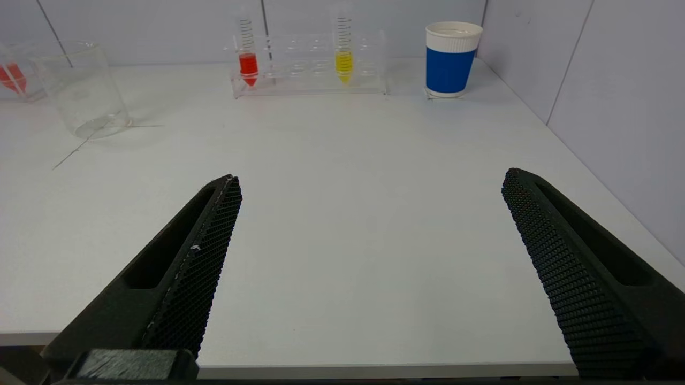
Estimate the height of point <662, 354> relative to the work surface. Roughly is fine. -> 15 centimeters
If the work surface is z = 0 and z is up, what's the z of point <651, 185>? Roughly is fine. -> 3 centimeters
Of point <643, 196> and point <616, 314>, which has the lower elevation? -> Point <643, 196>
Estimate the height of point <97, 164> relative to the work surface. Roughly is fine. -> 0 centimeters
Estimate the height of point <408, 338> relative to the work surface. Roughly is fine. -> 0 centimeters
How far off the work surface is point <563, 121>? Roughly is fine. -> 2 centimeters
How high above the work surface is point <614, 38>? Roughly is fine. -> 12 centimeters
